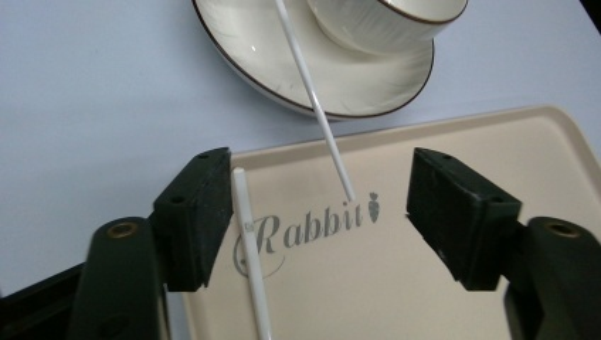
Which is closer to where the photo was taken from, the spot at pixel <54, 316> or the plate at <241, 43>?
the spot at pixel <54, 316>
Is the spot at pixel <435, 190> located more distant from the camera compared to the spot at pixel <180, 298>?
no
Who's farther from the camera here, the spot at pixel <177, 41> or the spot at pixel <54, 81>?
the spot at pixel <177, 41>
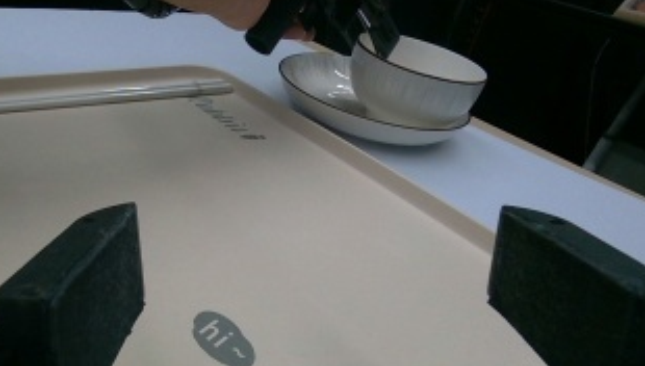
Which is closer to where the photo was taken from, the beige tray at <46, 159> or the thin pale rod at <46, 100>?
the beige tray
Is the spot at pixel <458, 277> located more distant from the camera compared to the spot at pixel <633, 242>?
no
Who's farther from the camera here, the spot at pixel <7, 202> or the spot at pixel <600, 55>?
the spot at pixel <600, 55>
